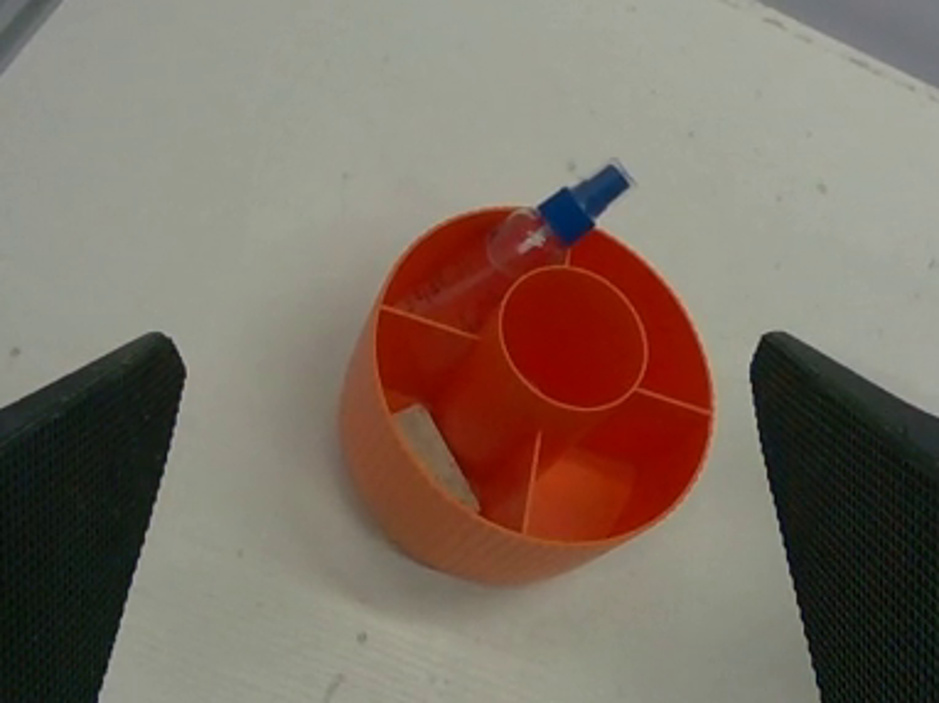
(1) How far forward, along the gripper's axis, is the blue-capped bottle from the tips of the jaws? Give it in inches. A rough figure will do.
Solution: The blue-capped bottle: 7in.
